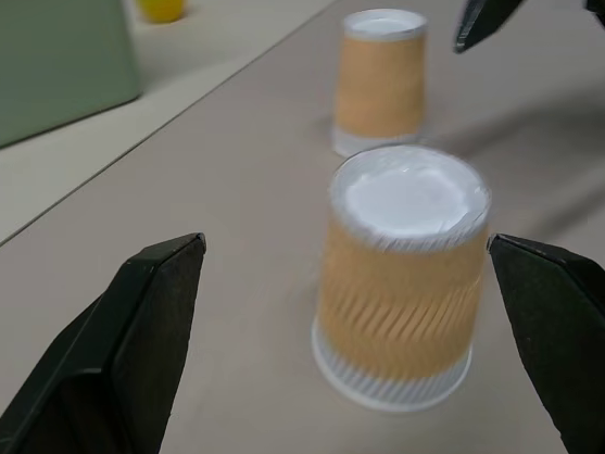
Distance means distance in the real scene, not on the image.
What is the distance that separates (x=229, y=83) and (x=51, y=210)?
0.701ft

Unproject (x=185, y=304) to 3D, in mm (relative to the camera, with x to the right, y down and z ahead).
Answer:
(-24, 16, 90)

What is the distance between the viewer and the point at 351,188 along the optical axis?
0.163 meters

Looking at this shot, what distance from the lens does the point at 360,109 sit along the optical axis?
29.7 cm

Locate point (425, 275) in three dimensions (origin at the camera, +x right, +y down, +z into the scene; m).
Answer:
(0.042, 0.017, 0.147)

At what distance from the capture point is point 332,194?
16.4 cm

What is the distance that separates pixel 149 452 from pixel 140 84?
39.9cm

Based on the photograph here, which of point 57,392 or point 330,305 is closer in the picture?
point 57,392

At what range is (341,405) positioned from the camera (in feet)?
0.602

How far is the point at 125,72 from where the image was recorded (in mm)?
386

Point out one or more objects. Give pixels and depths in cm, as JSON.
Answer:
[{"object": "cup", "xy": [401, 286], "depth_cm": 15.0}]

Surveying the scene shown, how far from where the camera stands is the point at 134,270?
75 mm

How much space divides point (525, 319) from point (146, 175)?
0.294 m

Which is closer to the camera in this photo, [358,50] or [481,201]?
[481,201]

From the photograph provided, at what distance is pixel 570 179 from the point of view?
0.915ft

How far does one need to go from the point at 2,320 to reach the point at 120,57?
0.249m

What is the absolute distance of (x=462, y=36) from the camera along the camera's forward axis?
0.187 metres

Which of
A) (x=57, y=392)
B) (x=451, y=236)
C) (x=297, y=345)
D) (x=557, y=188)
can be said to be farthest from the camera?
(x=557, y=188)
